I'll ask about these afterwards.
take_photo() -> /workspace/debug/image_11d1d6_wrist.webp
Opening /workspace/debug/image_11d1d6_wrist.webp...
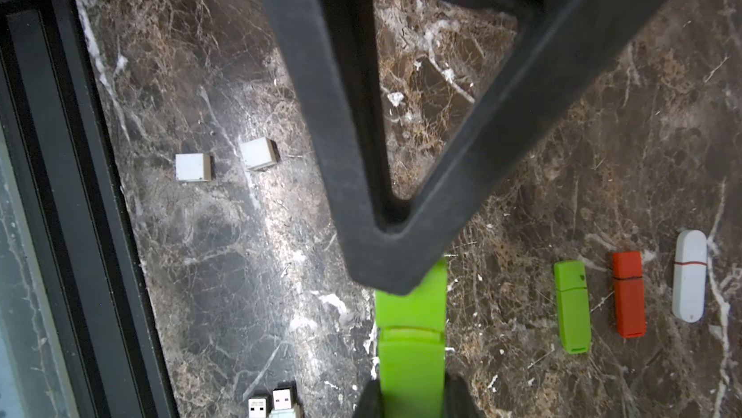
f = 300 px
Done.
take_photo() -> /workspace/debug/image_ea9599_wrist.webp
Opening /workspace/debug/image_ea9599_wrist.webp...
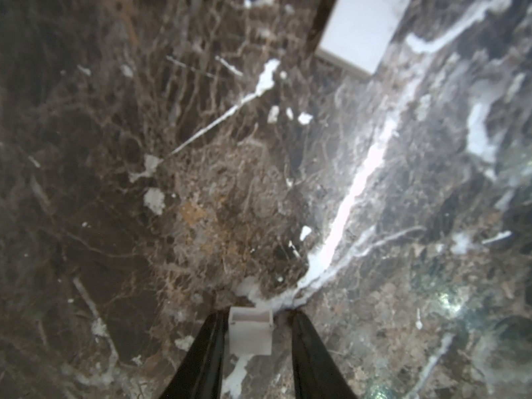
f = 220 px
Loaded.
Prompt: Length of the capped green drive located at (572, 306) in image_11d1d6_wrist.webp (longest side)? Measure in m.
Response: approx. 0.060 m

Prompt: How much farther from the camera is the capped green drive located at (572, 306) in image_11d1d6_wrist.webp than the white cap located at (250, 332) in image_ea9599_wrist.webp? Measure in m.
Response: 0.108 m

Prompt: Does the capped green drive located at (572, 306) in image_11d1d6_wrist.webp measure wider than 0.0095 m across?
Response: yes

